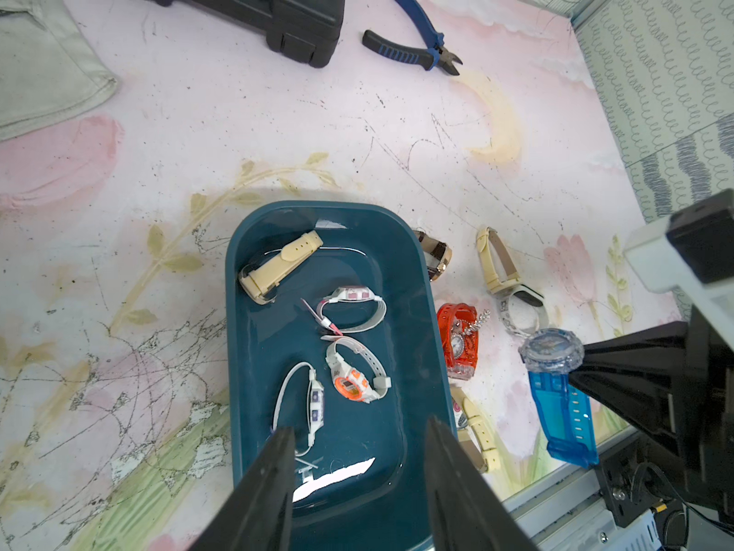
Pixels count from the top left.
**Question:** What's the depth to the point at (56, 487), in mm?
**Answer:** Estimated at 198 mm.

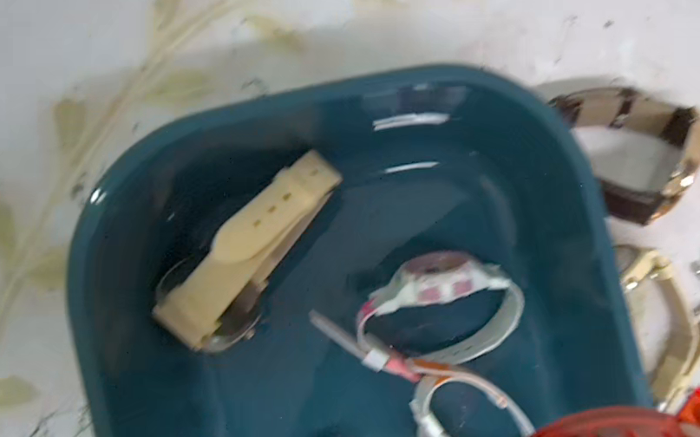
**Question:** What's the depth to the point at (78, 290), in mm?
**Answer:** Estimated at 187 mm.

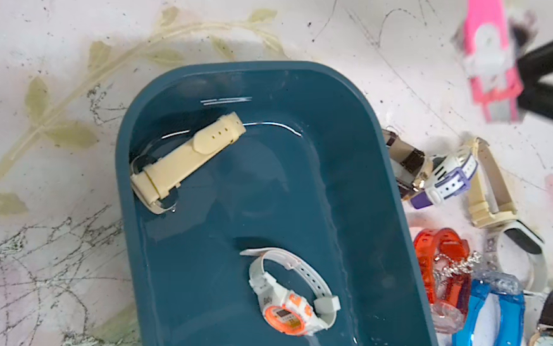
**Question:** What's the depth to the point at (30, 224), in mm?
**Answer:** Estimated at 238 mm.

